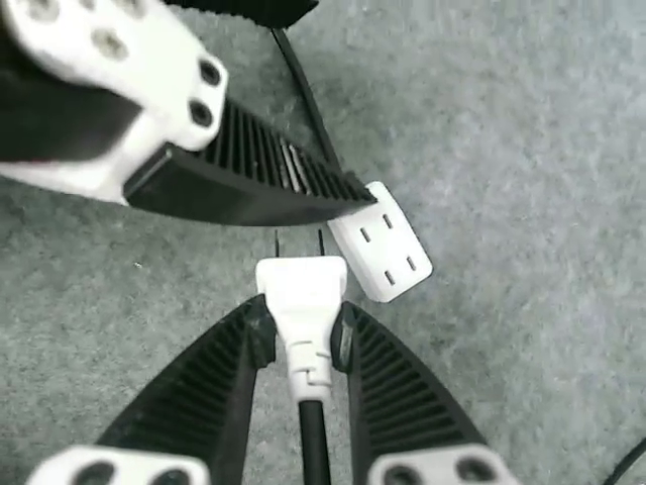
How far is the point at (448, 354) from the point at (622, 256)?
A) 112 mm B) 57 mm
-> A) 112 mm
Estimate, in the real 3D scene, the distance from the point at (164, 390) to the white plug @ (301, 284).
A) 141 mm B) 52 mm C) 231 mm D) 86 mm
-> B) 52 mm
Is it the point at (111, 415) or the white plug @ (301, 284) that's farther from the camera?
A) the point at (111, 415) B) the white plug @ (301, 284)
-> A) the point at (111, 415)
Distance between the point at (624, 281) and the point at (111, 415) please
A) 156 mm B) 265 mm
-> B) 265 mm
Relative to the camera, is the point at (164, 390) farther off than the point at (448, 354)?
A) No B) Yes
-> A) No
